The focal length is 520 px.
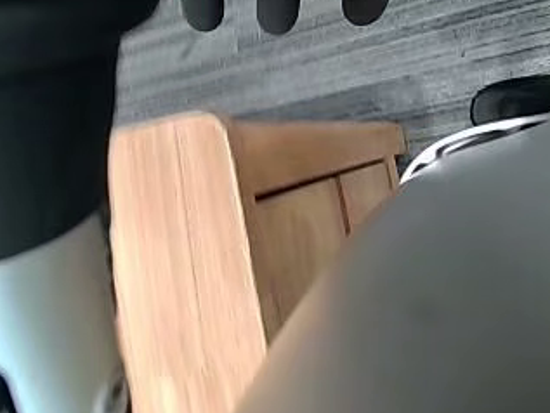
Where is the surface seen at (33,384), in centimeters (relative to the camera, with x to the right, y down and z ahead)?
(-3.1, 2.2, 6.8)

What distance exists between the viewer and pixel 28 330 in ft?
0.210

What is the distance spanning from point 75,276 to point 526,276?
10.1 cm

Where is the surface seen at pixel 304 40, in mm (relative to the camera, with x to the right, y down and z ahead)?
(41, -230, 710)

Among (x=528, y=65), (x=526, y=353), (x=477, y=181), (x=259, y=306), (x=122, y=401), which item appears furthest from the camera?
(x=528, y=65)

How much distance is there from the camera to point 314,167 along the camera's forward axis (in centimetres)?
36.5

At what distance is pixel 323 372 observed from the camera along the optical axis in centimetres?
11.4

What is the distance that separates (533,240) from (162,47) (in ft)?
2.503

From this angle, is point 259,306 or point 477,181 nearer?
point 477,181

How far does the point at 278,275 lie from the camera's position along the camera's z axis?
0.295 meters

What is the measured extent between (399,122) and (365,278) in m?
0.583

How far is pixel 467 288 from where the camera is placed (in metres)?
0.124

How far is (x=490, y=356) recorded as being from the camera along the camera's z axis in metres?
0.111

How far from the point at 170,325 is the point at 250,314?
4.4cm

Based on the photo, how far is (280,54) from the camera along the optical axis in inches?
28.64

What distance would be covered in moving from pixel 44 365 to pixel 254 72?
2.349 feet

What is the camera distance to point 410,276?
0.130 metres

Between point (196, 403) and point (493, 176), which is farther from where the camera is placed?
point (196, 403)

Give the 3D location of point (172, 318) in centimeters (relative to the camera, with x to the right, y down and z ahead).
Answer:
(-5.1, 5.5, 26.4)

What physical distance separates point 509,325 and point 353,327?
0.032 metres

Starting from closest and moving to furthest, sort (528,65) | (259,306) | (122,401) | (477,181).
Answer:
(122,401) < (477,181) < (259,306) < (528,65)

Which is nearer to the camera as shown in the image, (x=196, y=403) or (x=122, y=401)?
(x=122, y=401)

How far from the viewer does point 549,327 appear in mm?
115
